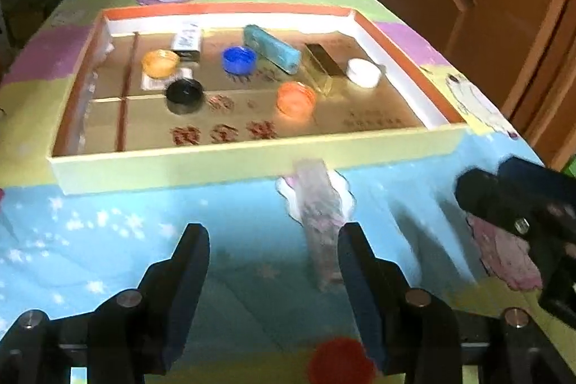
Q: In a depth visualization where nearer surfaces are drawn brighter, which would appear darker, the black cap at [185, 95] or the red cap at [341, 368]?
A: the black cap
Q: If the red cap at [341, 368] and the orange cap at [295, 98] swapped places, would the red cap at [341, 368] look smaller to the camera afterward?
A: yes
